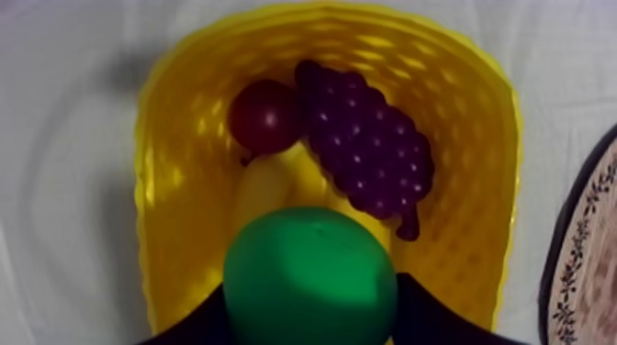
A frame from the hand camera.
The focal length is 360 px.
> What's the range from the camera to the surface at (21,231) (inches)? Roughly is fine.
Roughly 13 in
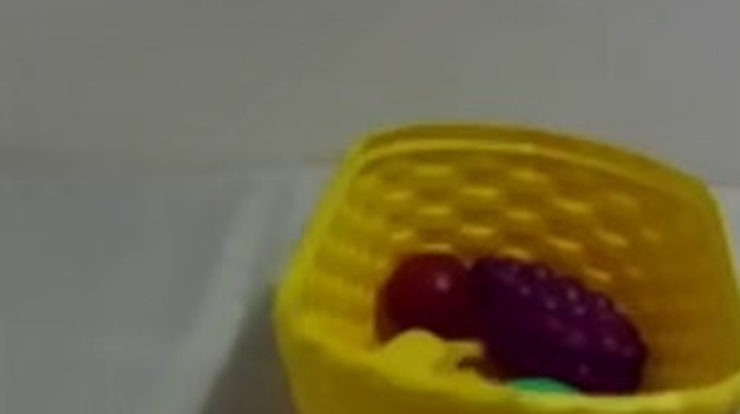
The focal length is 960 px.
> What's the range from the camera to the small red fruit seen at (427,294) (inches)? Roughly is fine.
Roughly 19 in
